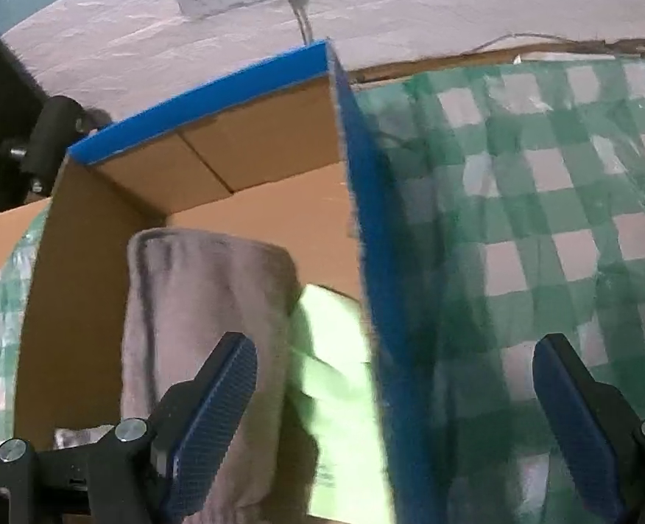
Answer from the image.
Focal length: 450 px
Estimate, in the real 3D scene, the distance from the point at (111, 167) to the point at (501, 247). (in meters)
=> ~0.29 m
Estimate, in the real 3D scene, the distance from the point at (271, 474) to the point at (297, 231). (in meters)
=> ~0.17 m
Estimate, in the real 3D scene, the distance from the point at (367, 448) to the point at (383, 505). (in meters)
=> ~0.03 m
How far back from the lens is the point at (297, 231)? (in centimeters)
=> Roughly 33 cm from the viewpoint.
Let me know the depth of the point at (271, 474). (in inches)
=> Maybe 9 in.
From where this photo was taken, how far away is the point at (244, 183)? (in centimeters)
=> Somewhere near 35 cm.
